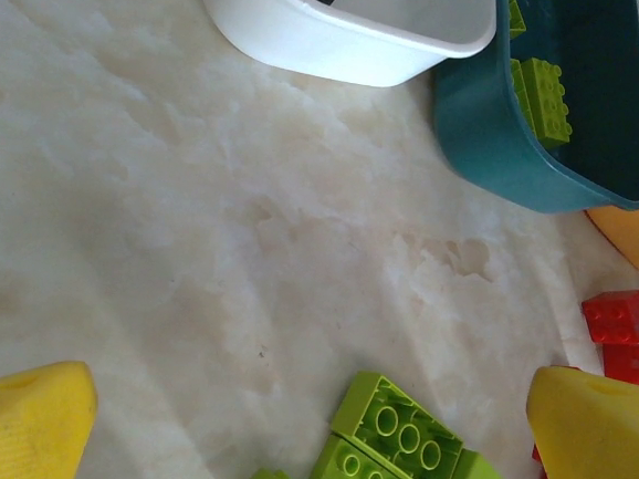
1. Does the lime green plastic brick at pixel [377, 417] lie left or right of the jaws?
right
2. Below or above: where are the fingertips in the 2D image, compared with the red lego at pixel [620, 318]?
below
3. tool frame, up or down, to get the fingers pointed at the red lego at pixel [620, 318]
down
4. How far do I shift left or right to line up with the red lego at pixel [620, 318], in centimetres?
22.4 centimetres to the right
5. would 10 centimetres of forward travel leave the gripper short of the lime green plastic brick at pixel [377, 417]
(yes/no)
no
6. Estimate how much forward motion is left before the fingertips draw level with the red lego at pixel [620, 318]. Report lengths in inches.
7.2 inches
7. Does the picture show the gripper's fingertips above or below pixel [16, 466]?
above
